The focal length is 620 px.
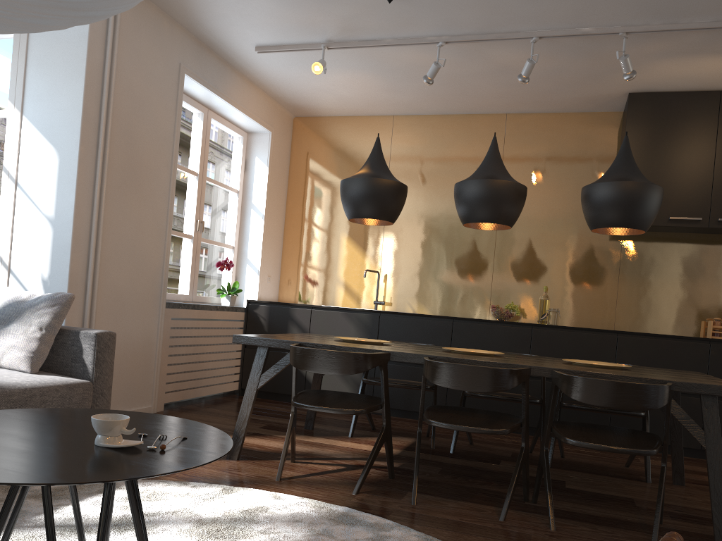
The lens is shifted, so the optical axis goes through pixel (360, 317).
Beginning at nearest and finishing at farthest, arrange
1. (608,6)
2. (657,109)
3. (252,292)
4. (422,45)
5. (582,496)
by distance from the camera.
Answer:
(582,496) → (608,6) → (422,45) → (657,109) → (252,292)

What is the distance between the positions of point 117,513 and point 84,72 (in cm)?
263

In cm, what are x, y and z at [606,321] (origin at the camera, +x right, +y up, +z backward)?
(213, -4, -541)

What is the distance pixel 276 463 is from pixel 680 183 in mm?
3742

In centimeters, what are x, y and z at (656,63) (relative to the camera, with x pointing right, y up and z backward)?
(209, 179, -440)

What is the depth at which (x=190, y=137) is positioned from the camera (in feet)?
164

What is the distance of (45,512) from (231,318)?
4103mm

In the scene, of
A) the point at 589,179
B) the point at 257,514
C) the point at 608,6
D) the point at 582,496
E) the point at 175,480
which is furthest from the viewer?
the point at 589,179

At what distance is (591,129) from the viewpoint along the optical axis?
548 cm

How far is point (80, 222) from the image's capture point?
12.2ft

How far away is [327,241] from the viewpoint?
622 cm

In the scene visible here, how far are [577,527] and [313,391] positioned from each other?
1.47 meters

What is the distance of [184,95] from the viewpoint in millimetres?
4970

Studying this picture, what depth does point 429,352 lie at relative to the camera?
10.8ft

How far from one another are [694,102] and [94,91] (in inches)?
170

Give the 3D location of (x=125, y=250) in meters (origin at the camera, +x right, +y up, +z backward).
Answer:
(-1.55, 0.44, -4.12)

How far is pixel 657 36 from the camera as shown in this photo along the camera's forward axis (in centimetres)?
400

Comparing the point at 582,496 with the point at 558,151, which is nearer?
the point at 582,496

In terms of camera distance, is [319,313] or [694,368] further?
[319,313]

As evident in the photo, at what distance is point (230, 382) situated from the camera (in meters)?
5.67

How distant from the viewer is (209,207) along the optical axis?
5163 centimetres

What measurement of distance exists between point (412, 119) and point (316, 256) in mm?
1615

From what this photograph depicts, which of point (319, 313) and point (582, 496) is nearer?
point (582, 496)
